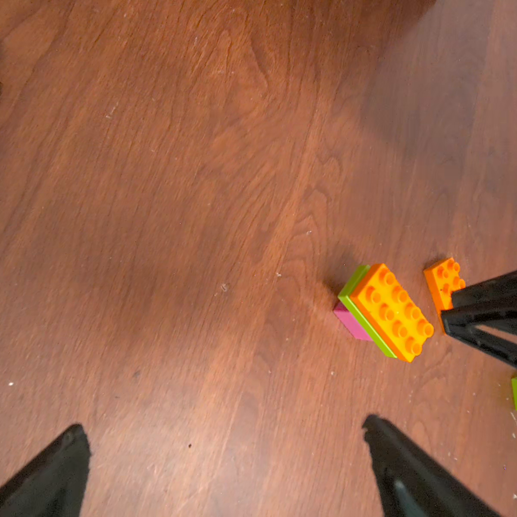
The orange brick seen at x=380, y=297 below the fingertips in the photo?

no

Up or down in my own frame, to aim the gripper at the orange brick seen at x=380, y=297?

down

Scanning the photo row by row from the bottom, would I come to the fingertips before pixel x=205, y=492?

no

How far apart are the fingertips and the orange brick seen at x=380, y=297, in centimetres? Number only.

15

